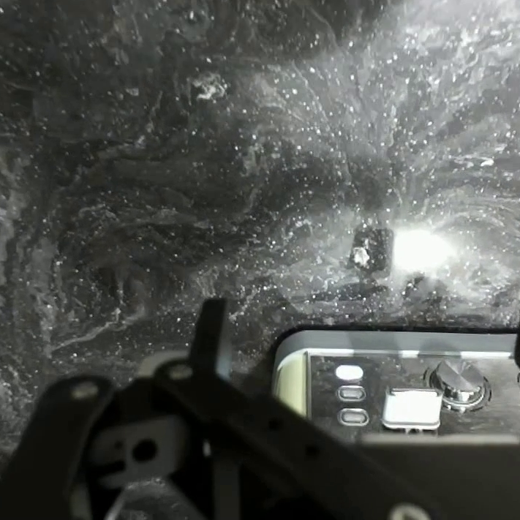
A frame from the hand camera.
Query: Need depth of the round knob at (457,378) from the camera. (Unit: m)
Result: 0.328
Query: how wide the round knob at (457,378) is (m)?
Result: 0.027
